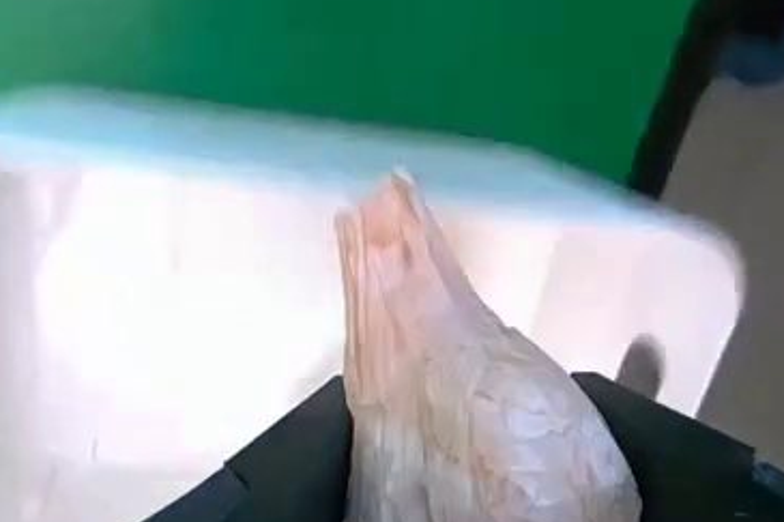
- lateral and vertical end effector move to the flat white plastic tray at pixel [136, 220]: left by 89 mm / up by 4 mm
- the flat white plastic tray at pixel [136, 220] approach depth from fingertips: 109 mm
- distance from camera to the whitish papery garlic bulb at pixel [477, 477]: 78 mm
